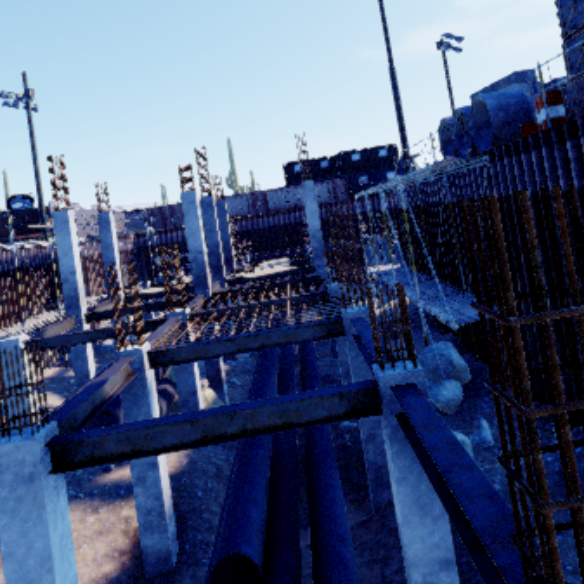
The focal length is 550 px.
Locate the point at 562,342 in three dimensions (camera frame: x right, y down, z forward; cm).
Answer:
(583, 97, 1201)

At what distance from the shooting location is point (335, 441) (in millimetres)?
17191

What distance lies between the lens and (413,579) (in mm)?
7914

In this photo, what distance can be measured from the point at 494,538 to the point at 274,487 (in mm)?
7955

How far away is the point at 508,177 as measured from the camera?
12.6 meters

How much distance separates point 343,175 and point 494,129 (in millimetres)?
39897

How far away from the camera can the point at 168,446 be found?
26.1ft

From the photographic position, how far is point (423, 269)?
78.2 ft

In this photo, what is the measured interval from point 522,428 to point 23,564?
7282mm

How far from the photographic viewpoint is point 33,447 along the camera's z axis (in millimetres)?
7680

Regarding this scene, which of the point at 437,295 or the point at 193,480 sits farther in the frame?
the point at 437,295

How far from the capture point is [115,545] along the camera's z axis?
46.3 feet

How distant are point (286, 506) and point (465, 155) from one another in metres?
11.7

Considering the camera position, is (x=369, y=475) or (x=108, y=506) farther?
(x=108, y=506)

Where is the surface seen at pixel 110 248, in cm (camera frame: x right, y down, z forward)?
(-867, -236, 2728)

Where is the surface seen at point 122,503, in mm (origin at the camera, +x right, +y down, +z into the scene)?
(-4127, 4981, 15251)

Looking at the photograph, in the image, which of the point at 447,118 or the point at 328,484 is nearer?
the point at 328,484

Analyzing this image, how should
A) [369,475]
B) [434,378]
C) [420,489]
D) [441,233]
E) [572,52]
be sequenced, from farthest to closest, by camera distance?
1. [441,233]
2. [434,378]
3. [369,475]
4. [572,52]
5. [420,489]

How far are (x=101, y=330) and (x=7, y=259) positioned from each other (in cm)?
1455

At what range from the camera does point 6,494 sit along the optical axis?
7.75 meters

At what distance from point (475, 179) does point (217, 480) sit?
424 inches

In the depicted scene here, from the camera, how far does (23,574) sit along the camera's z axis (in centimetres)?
789

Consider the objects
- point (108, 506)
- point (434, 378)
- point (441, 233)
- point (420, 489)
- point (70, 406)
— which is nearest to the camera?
point (420, 489)
